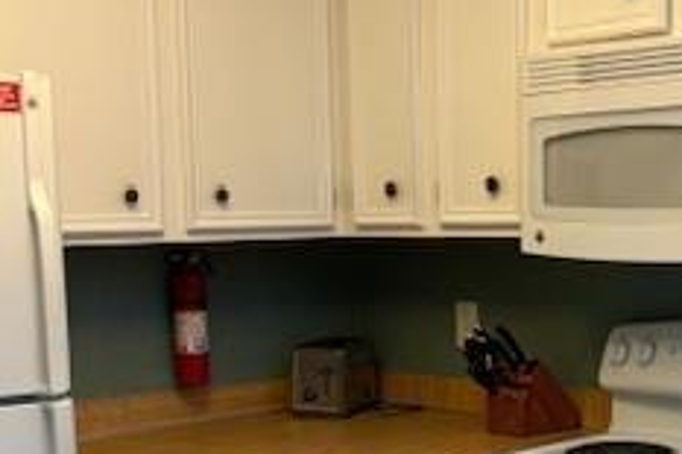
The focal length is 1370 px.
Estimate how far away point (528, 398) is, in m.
3.283
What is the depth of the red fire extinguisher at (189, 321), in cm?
351.4
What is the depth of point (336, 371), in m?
3.703
